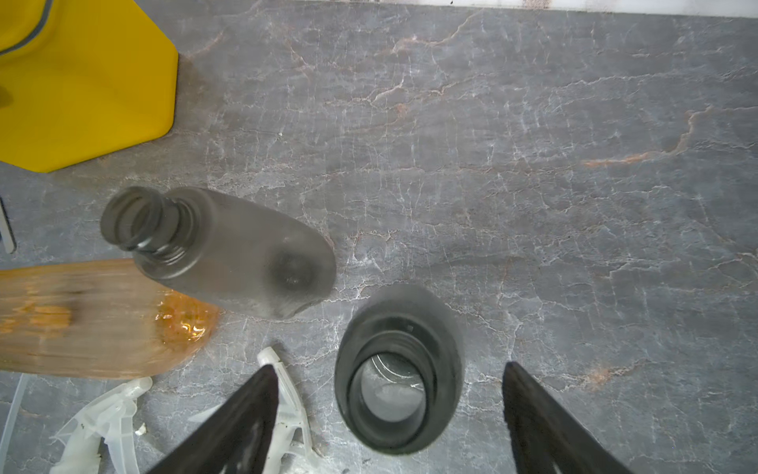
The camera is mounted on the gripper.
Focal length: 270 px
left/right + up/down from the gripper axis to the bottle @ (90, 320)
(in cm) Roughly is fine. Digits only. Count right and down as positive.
(-31, 12)
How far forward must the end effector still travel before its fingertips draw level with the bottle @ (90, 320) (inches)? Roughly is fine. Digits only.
6
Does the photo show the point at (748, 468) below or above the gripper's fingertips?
below
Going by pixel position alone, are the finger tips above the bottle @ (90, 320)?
no
